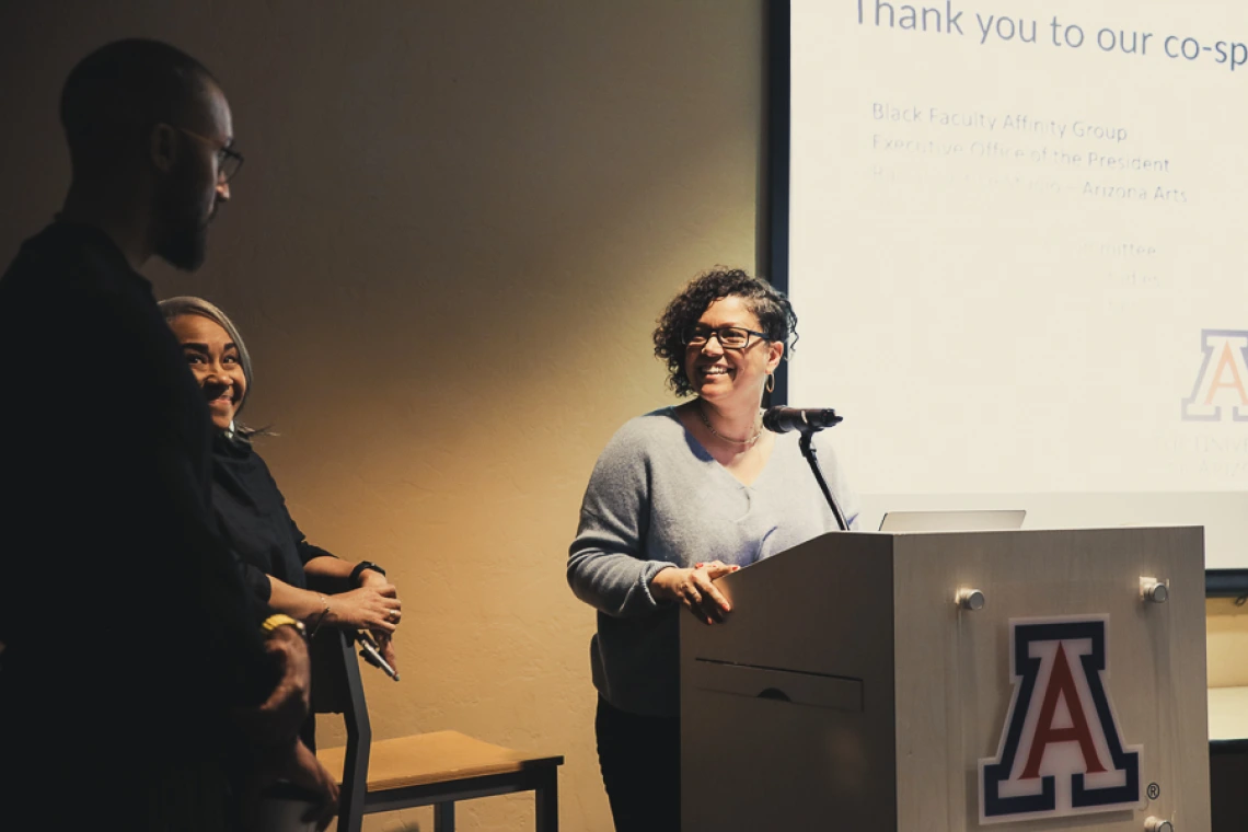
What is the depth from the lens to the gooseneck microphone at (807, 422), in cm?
190.7
